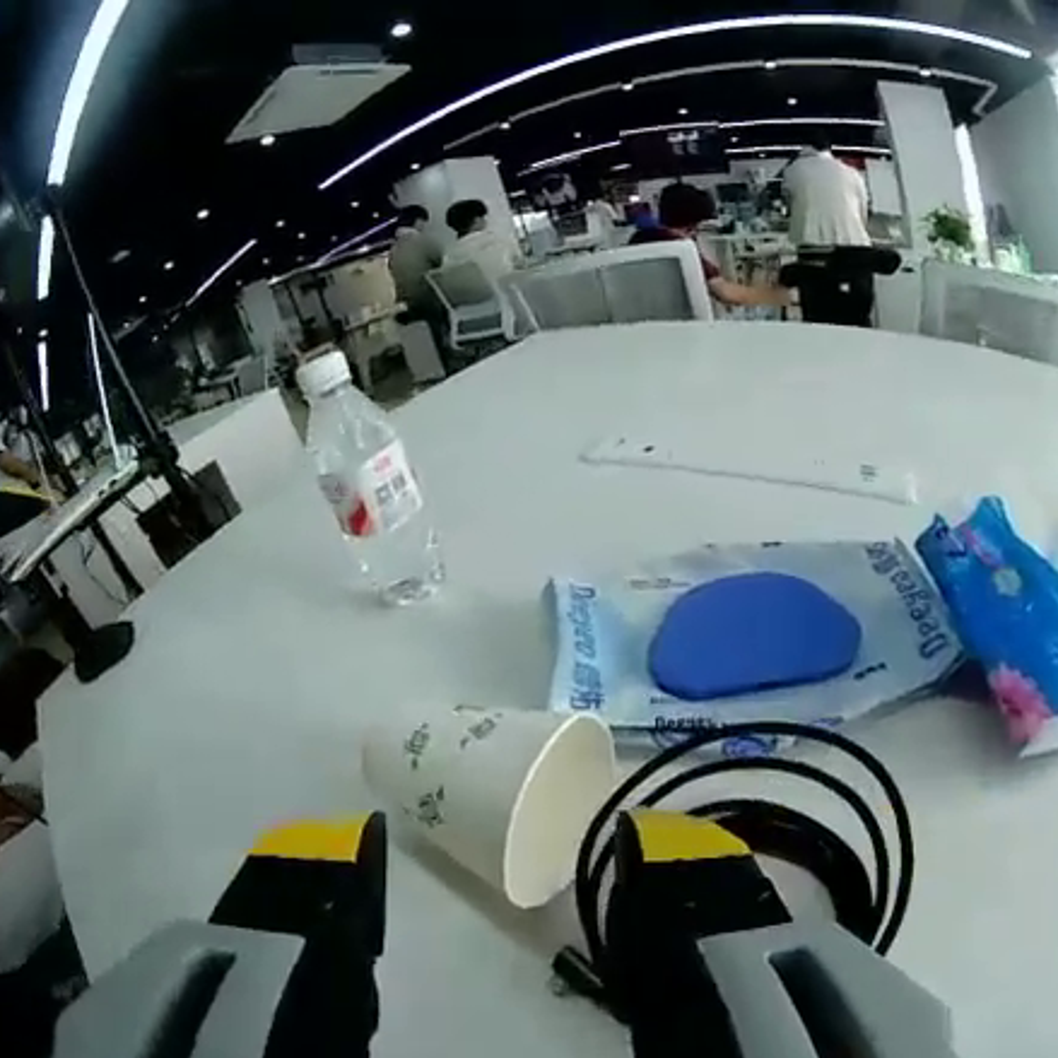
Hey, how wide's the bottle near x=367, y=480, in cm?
Close to 5.5 cm.
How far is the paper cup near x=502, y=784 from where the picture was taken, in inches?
Around 6.6 in.
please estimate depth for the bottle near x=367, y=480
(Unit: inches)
11.8 in from the camera.
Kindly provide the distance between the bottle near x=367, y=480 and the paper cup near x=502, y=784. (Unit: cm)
The distance is about 20.4 cm.
